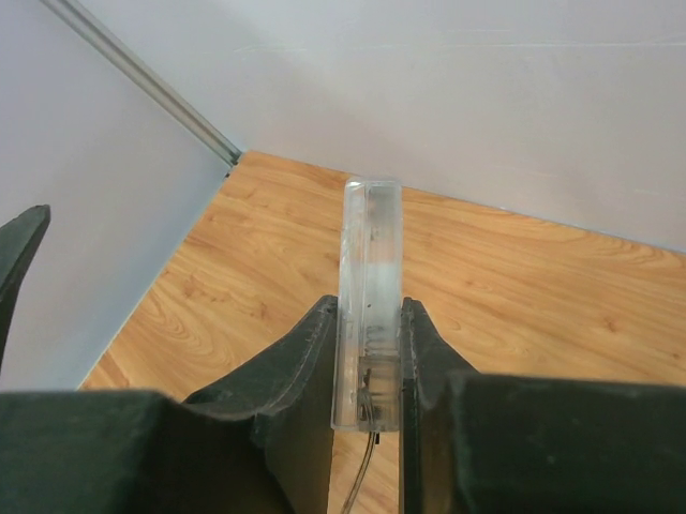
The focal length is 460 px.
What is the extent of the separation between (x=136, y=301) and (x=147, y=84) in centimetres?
40.2

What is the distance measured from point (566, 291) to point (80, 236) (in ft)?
2.545

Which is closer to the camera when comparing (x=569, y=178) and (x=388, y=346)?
(x=388, y=346)

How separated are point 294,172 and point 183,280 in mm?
261

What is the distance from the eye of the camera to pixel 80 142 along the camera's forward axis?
78.2 centimetres

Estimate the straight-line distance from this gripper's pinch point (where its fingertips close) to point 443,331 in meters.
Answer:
0.366

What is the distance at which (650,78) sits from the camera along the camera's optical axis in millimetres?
267

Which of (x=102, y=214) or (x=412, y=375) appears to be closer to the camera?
(x=412, y=375)

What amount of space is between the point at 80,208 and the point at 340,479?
634mm

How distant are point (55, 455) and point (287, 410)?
0.048 metres

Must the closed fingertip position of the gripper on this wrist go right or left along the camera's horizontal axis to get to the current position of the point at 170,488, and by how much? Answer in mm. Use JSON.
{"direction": "left", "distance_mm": 24}

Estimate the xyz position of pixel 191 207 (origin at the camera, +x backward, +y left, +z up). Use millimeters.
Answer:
(-942, 299, 99)

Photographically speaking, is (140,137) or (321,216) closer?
(321,216)

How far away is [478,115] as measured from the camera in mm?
397

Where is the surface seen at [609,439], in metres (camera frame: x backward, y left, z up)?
(-0.030, -0.018, -0.013)

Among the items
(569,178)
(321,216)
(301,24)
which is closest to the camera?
(569,178)

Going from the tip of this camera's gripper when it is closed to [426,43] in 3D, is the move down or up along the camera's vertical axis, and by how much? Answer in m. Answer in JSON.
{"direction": "up", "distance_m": 0.186}

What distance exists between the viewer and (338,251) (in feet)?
2.094

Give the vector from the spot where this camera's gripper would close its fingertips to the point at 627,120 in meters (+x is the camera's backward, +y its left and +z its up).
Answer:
(-0.156, -0.194, 0.114)

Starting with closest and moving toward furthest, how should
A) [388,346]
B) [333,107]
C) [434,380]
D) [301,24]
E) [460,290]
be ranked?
[434,380] < [388,346] < [301,24] < [460,290] < [333,107]

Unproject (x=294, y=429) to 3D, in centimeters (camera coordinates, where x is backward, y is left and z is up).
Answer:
(-8.6, 0.9, -3.2)

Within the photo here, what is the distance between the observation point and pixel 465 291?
1.646 ft

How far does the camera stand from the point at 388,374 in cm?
12.5

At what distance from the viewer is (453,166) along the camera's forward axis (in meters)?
0.501

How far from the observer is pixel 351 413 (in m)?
0.122

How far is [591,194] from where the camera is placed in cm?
40.3

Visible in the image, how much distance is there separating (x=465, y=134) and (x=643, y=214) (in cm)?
17.6
